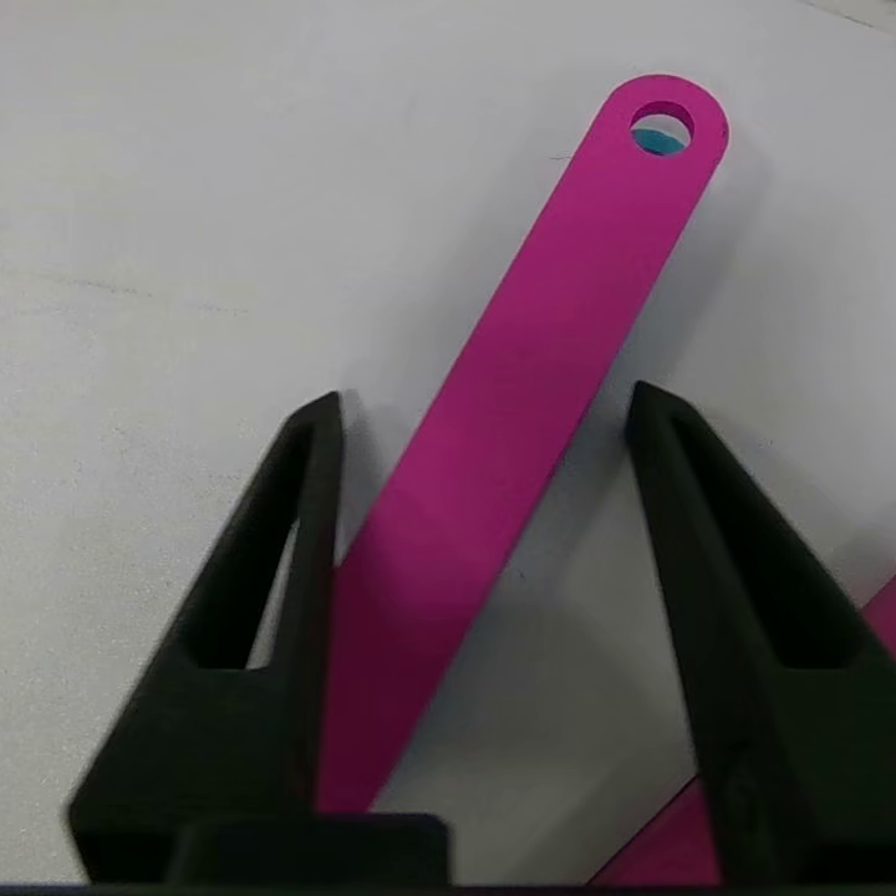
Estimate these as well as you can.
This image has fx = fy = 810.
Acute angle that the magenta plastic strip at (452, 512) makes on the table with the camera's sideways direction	61°
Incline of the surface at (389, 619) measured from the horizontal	26°
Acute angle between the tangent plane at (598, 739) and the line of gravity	90°
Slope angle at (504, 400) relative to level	1°
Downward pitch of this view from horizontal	77°
